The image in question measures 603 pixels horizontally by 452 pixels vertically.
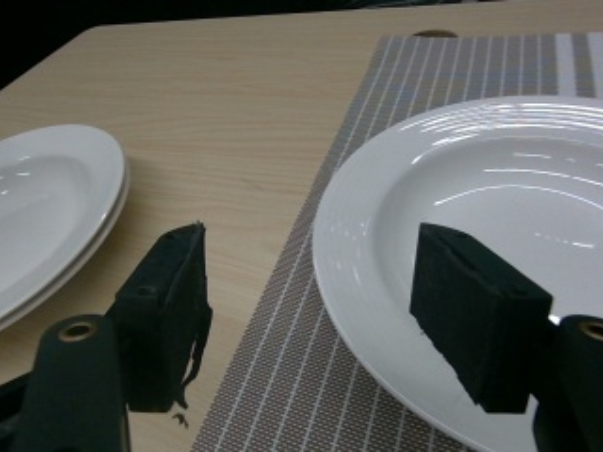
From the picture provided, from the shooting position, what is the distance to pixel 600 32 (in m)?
0.358

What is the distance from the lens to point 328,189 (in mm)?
235

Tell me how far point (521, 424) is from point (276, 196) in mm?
201

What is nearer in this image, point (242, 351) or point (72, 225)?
point (242, 351)

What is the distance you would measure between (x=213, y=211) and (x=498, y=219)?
18.7 centimetres

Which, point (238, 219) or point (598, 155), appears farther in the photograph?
point (238, 219)

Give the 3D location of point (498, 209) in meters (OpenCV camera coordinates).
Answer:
(0.113, -0.009, 0.243)

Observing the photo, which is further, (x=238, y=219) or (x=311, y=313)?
(x=238, y=219)

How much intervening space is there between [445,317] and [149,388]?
0.200 feet

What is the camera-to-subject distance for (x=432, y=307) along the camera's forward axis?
0.311 feet

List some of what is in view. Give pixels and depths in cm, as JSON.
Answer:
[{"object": "plate", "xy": [515, 189], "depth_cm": 24.9}, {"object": "mat", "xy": [291, 375], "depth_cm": 20.4}]

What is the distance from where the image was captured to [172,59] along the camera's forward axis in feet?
1.626

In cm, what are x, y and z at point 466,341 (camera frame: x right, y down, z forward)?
(3.2, 2.3, 8.2)

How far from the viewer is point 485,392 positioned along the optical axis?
7.8 cm

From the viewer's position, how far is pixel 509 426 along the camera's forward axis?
0.467 ft

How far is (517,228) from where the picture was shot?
0.234 m

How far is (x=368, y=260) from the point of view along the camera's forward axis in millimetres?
207

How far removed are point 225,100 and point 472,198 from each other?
0.256m
